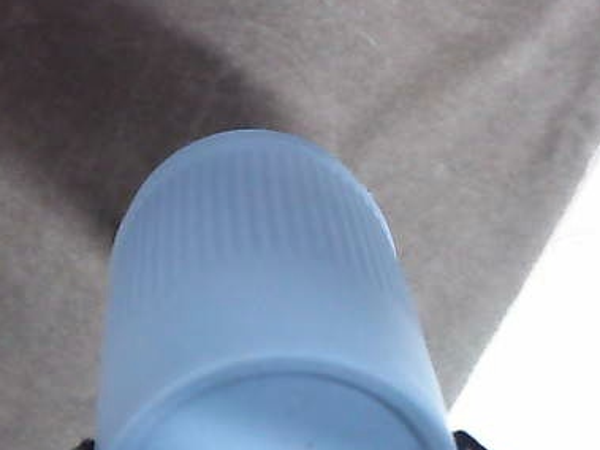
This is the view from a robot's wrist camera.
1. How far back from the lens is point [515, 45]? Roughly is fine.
28 cm
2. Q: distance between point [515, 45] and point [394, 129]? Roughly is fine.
5 cm
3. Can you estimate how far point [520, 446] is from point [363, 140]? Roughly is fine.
15 cm
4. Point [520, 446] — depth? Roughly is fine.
30 cm
